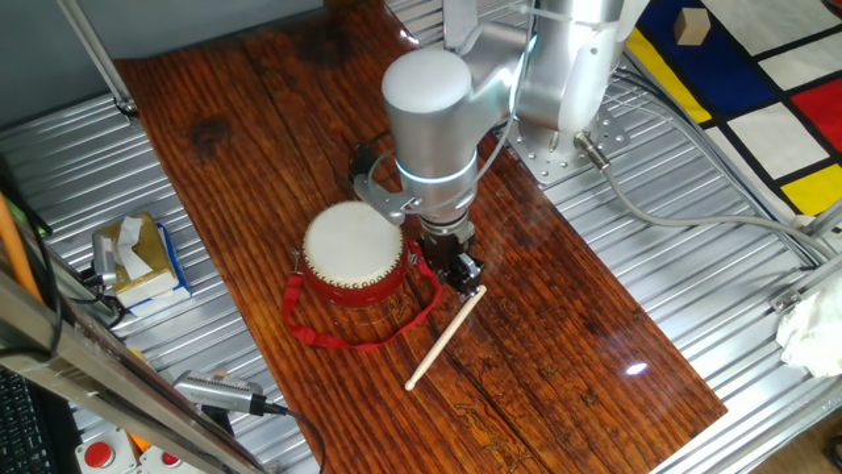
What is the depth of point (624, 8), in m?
0.887
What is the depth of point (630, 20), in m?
0.933
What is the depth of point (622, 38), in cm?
97.5
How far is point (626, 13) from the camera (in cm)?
90.2
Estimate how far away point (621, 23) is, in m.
0.921
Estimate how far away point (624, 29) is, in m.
0.948
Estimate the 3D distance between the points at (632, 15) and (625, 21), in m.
0.013
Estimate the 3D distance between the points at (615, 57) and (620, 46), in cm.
2.1
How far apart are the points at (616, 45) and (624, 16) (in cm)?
7.8
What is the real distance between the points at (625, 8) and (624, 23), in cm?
4.0
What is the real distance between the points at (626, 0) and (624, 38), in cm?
11.1
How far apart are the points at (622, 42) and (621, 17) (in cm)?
8.7
